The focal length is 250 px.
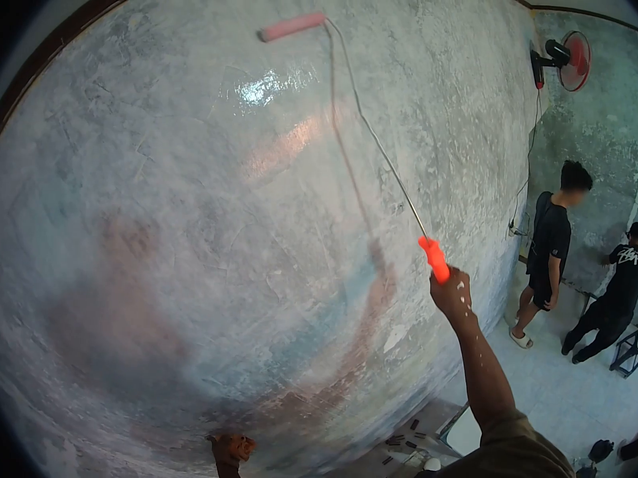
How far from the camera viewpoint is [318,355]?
1.922 feet

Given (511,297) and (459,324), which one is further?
(511,297)

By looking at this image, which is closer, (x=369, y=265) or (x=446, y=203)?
(x=369, y=265)

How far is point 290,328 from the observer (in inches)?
19.87

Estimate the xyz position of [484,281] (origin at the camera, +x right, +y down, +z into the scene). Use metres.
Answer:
(0.866, 0.227, 1.064)

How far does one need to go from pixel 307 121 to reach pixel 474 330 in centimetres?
46.6

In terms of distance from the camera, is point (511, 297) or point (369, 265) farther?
point (511, 297)

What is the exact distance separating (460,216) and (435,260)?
39.1 cm

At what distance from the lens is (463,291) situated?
0.392 meters

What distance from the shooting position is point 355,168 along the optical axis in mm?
437

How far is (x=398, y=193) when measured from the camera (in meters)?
0.517

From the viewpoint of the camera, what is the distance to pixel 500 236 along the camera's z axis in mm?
978

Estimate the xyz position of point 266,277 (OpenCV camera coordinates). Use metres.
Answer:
(-0.095, 0.069, 0.431)

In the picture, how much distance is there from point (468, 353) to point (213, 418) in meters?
0.639

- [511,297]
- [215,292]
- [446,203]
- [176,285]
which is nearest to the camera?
[176,285]

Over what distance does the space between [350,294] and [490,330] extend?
1951mm

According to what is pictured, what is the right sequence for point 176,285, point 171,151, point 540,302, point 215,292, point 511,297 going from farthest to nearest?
point 511,297 > point 540,302 > point 215,292 > point 176,285 > point 171,151

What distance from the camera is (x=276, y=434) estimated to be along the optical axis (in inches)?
25.67

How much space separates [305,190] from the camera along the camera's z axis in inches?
15.91

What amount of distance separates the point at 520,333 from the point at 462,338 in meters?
2.067

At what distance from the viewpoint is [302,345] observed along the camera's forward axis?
54.2 centimetres

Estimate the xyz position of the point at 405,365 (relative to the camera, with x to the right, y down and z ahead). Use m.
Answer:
(0.363, 0.550, 0.910)

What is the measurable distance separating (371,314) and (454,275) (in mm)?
287
